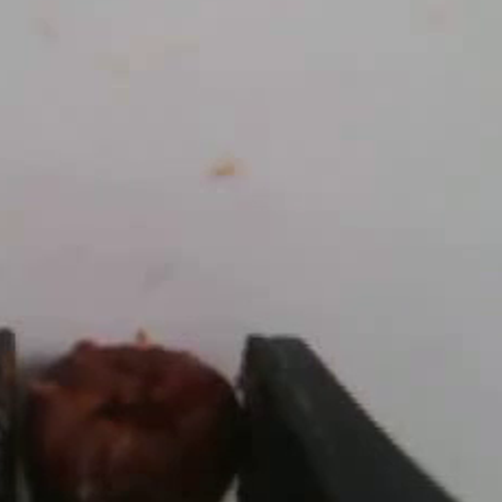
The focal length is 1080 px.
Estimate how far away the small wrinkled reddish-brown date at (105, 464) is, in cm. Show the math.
True size ≈ 2.2 cm
Edges: (25, 464), (235, 464)
Size in the image = 235 - 25 = 210 px
Depth = focal length * true size / size in the image = 1080 * 2.2 / 210 = 11.3 cm
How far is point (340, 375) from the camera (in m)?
0.128
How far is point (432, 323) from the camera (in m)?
0.129
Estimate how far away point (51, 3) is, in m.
0.118
